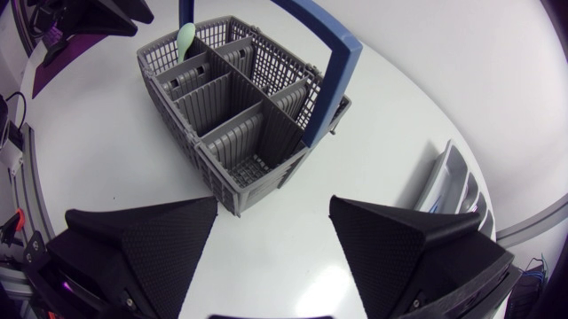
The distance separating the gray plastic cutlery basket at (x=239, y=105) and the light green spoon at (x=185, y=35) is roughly 4.7 inches.
